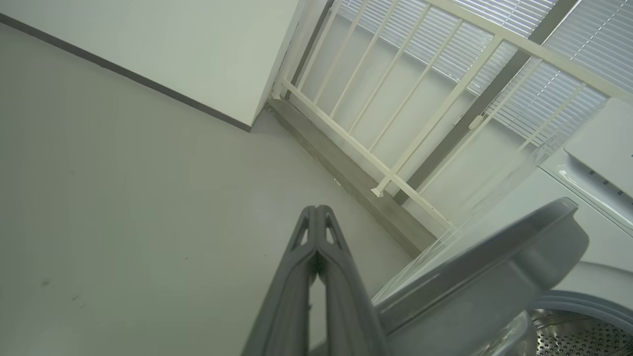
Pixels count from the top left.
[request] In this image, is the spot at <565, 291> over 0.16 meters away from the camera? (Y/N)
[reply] Y
